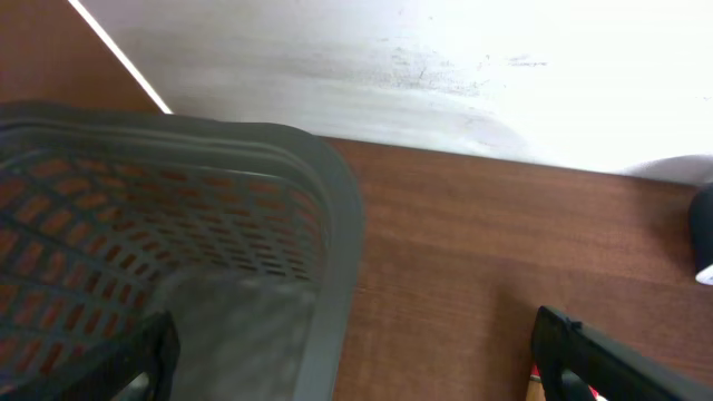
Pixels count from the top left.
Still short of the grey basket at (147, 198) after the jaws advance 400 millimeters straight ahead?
No.
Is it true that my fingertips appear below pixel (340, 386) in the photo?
No.
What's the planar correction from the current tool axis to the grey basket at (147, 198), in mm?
182 to the left, 63 down
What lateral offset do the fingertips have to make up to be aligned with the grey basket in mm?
182 to the left
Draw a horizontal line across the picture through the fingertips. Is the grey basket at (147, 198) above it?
Yes.
